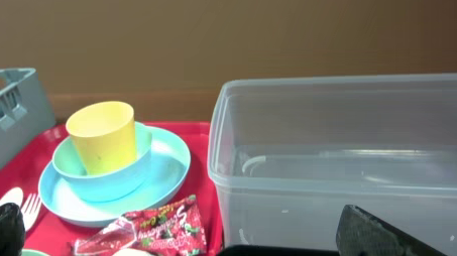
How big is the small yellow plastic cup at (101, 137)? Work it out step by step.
Physical size ≈ 6.3 cm
Opposite edges: (76, 146), (133, 127)
Size in pixels = √((133 − 76)² + (146 − 127)²) = 60 px
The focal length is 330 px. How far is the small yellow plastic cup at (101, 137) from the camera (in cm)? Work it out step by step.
Depth = focal length × physical size / size in pixels = 330 × 6.3 / 60 = 34.6 cm
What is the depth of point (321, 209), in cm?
22.8
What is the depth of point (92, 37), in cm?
63.4
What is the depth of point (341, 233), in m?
0.09
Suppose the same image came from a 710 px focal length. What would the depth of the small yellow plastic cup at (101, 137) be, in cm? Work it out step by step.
Depth = focal length × physical size / size in pixels = 710 × 6.3 / 60 = 74.5 cm
